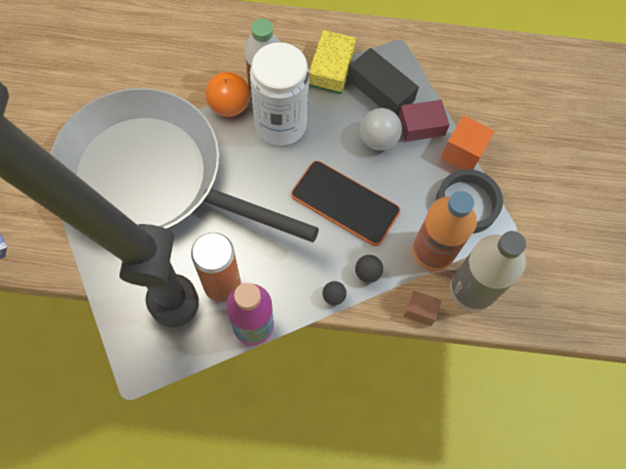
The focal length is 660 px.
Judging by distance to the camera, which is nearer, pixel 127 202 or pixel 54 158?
pixel 54 158

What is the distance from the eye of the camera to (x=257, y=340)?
0.874 m

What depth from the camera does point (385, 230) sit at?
3.145 feet

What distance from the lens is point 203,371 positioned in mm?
1486

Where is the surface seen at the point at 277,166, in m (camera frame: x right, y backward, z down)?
(-0.054, -1.001, -0.103)

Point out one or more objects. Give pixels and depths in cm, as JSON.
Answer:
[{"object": "ball", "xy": [380, 129], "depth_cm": 96.4}, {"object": "phone", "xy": [345, 202], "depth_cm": 97.3}, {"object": "bottle", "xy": [488, 271], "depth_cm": 80.2}, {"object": "block", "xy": [423, 308], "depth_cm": 89.2}]

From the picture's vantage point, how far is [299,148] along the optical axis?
101.4 centimetres

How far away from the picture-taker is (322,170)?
3.253 ft

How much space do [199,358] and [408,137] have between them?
1.478 feet

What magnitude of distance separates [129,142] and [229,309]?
35.1cm

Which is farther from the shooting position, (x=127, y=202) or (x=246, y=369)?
(x=246, y=369)

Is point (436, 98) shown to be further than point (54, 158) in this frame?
Yes

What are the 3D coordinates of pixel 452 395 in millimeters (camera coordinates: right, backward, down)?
(313, -1486, 361)

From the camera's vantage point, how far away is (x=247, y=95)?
99.9 centimetres

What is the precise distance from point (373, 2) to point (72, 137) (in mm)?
1181

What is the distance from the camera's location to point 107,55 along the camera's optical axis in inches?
41.96

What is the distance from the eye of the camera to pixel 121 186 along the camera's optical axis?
3.199ft

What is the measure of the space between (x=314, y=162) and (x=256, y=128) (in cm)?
10.2
